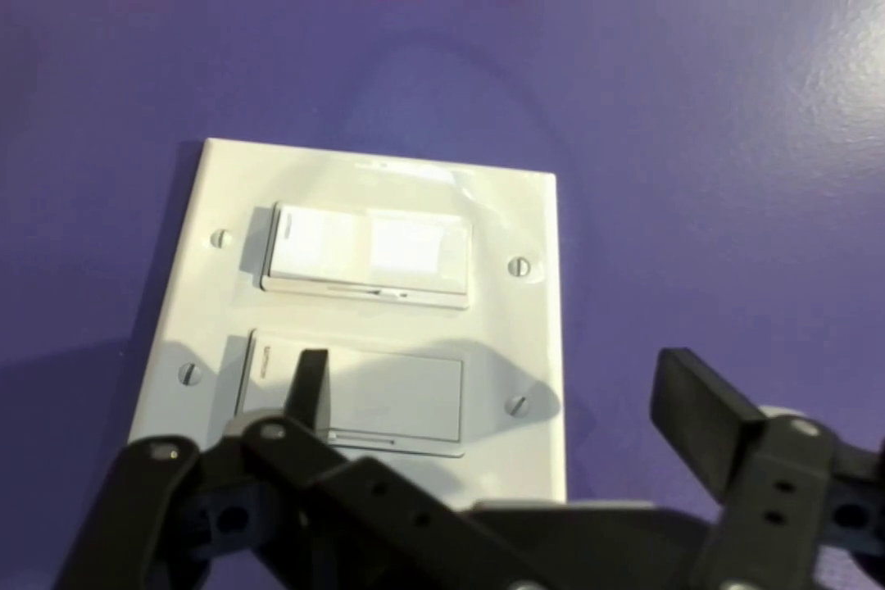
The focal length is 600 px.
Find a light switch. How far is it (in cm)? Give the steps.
Location: (379, 255)
Opposite edges: (269, 245), (468, 263)
Apparent size = √((468 − 269)² + (263 − 245)²) = 200 px
Real size ≈ 6.4 cm
Depth = focal length × real size / apparent size = 600 × 6.4 / 200 = 19.2 cm
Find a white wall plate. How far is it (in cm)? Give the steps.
Location: (441, 297)
Opposite edges: (163, 304), (560, 346)
Apparent size = √((560 − 163)² + (346 − 304)²) = 399 px
Real size ≈ 12.3 cm
Depth = focal length × real size / apparent size = 600 × 12.3 / 399 = 18.5 cm
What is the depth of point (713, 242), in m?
0.209
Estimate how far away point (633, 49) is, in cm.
24.6
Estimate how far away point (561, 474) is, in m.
0.169
